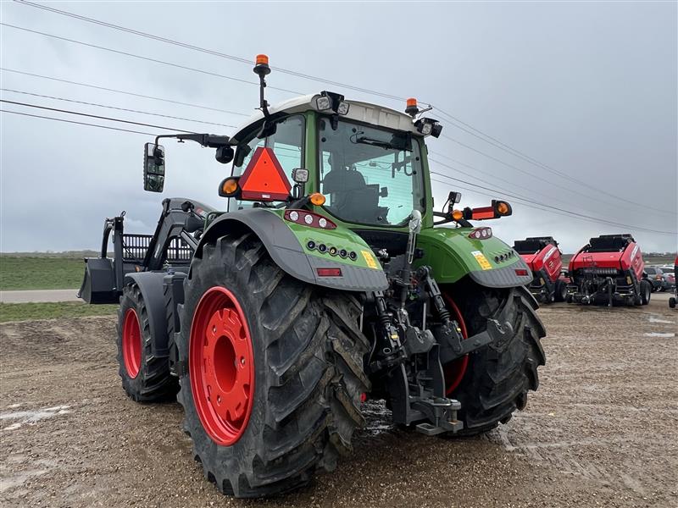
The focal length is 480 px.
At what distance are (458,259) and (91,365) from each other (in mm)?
5433

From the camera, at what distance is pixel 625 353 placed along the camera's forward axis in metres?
7.55

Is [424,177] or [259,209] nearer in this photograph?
[259,209]

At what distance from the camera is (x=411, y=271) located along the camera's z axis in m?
3.29

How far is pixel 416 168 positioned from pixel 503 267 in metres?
1.07

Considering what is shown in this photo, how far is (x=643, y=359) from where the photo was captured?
7.05 metres

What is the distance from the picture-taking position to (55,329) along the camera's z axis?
351 inches

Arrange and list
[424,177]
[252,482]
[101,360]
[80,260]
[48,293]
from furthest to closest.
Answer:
[80,260] → [48,293] → [101,360] → [424,177] → [252,482]

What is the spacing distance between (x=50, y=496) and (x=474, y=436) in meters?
2.80

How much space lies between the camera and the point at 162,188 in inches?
182

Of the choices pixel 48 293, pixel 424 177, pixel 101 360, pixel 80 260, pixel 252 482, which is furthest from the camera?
pixel 80 260

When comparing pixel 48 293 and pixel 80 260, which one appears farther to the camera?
pixel 80 260

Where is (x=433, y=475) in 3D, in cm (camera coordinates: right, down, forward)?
(58, 137, 298)

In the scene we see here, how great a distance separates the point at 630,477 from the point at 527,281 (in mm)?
1370

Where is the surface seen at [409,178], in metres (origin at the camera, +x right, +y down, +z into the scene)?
(0.56, -0.60, 3.83)

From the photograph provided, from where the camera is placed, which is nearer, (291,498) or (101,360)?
(291,498)

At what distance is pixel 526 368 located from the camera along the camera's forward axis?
336 centimetres

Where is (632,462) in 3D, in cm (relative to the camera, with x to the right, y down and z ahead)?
(199, 142, 327)

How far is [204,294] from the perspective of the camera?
303cm

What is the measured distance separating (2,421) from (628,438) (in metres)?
5.17

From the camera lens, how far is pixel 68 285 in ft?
65.1

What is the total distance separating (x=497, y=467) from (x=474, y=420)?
0.34 meters

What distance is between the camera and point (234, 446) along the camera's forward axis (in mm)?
2658
